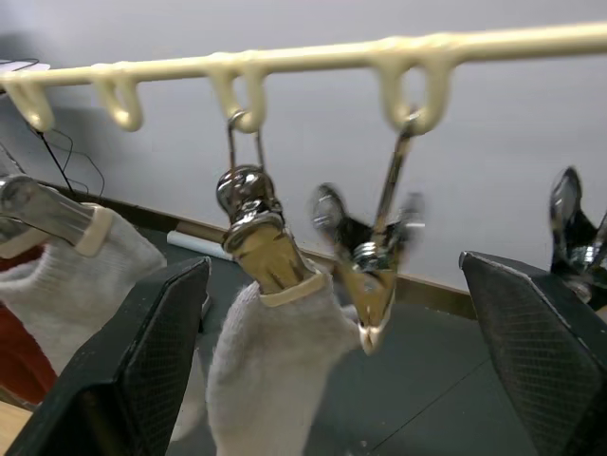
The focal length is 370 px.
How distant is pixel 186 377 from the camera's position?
8.8 cm

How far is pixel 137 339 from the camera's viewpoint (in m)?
0.065

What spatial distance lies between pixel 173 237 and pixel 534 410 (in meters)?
1.090

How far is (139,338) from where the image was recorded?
0.216 feet

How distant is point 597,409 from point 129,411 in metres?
0.077

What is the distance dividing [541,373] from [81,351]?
88mm

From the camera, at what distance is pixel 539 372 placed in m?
0.073

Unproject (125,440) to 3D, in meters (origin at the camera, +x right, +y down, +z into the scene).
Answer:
(-0.031, 0.037, 0.064)

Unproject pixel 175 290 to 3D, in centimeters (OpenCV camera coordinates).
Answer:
(-2.8, 1.4, 8.2)

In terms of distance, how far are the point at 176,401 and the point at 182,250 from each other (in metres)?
1.058

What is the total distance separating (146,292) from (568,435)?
0.085 m

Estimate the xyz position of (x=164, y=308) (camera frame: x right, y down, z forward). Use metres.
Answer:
(-0.028, 0.017, 0.075)

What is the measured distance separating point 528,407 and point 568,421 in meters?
0.011

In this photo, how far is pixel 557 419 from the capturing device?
0.222 ft

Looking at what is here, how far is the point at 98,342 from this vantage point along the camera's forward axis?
2.63 inches

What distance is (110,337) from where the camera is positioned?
2.65 inches

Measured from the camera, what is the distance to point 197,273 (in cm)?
9.8

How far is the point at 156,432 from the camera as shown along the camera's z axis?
70 mm
